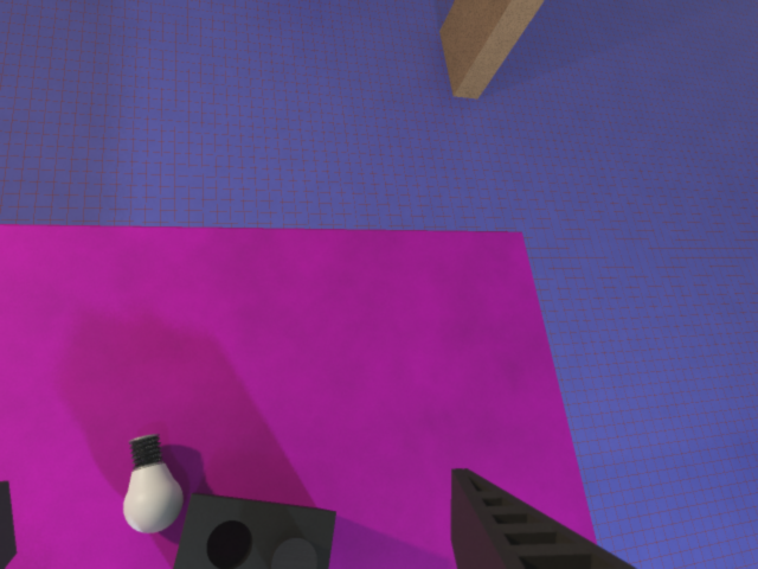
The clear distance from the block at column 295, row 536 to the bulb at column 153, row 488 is 0.005 meters.
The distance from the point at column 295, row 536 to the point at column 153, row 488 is 0.082 meters.
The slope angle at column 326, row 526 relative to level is 0°.
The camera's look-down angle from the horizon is 63°.
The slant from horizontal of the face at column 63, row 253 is 0°.
